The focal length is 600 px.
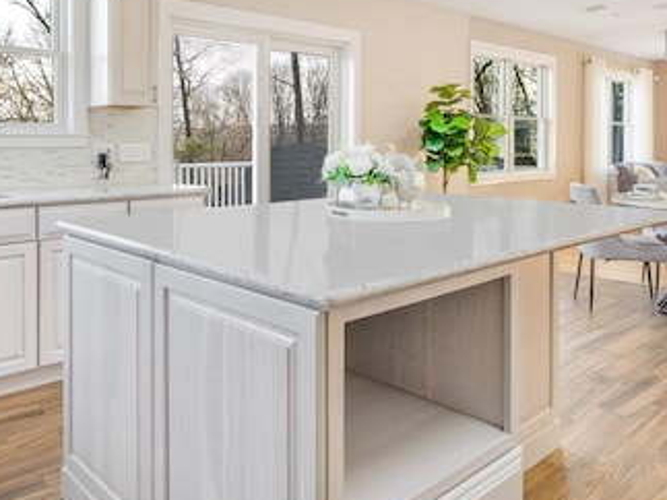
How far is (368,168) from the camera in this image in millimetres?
2028

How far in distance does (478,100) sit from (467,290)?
524 centimetres

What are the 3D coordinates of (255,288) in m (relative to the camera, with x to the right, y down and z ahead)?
(-0.16, 0.07, 1.18)

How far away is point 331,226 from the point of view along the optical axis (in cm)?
182

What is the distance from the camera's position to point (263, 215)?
2.03 metres

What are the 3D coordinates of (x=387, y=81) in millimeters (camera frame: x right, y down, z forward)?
(478, -1537, 5331)

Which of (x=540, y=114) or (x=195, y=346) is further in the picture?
(x=540, y=114)

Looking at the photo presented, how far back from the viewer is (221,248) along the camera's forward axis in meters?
1.43

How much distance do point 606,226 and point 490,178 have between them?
16.6ft

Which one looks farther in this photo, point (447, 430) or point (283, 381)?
point (447, 430)

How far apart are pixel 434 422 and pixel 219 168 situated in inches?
120

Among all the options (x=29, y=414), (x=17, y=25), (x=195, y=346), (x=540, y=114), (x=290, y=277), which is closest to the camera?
(x=290, y=277)

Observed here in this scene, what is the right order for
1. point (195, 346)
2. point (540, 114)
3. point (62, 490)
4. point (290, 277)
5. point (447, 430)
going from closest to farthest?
1. point (290, 277)
2. point (195, 346)
3. point (447, 430)
4. point (62, 490)
5. point (540, 114)

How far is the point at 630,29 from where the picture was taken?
7079mm

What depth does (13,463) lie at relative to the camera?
227cm

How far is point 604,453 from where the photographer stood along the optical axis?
242cm

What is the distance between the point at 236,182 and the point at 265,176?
24 cm

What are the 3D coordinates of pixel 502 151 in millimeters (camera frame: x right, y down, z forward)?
(1952, -1163, 6993)

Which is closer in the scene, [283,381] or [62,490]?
[283,381]

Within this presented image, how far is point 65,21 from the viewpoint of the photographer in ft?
11.1

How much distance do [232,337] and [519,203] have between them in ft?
4.94

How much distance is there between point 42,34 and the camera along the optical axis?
335cm

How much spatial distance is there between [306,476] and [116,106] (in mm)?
2882
